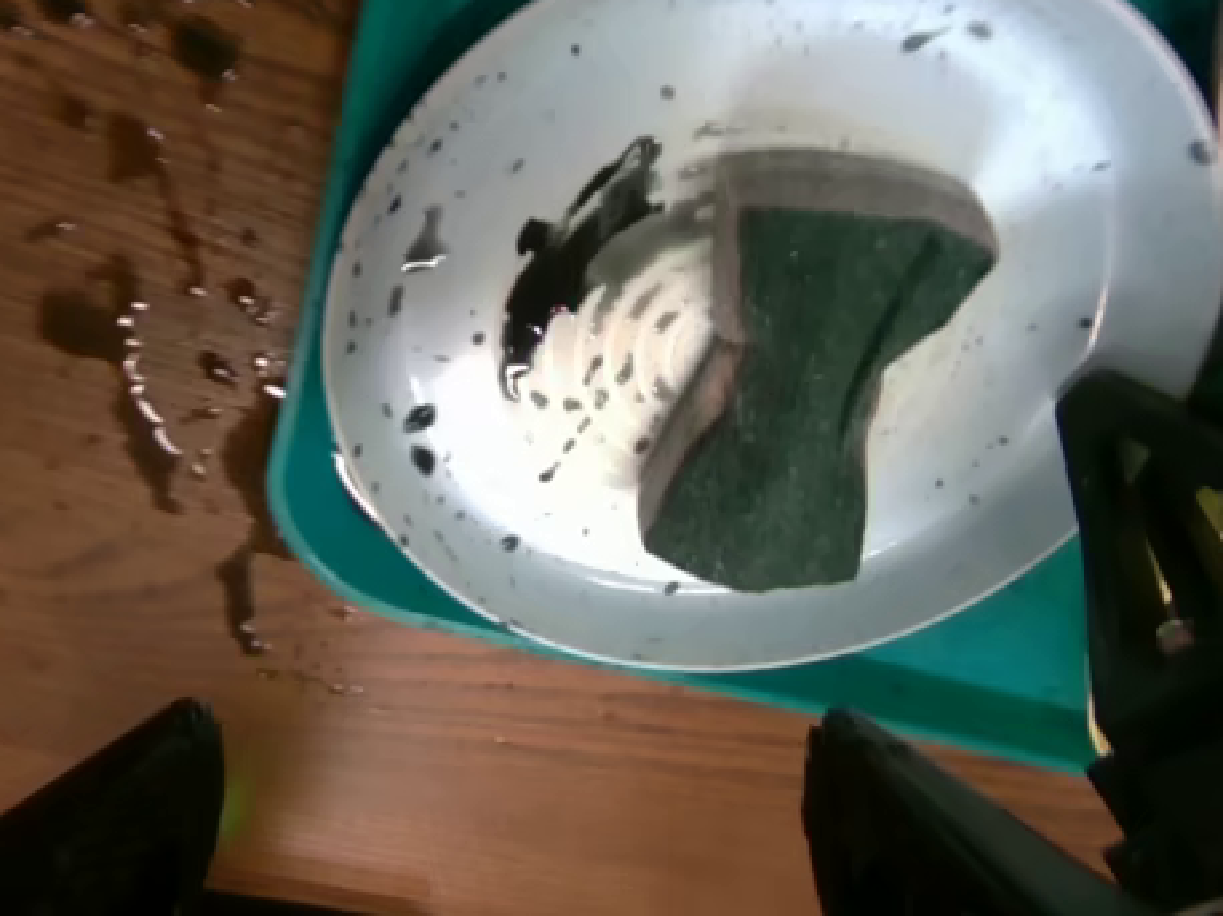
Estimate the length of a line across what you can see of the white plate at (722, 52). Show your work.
Physical span ~ 18.2 cm
Opposite edges: (327, 312), (1216, 312)
Span in pixels = 1216 - 327 = 889 px
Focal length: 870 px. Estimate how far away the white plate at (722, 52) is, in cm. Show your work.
Distance from the camera = focal length * physical span / span in pixels = 870 * 18.2 / 889 = 17.8 cm
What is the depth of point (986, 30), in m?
0.158
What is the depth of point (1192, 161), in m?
0.158
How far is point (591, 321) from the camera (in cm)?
19.9
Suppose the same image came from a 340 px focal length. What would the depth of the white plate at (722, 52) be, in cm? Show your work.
Distance from the camera = focal length * physical span / span in pixels = 340 * 18.2 / 889 = 7.0 cm
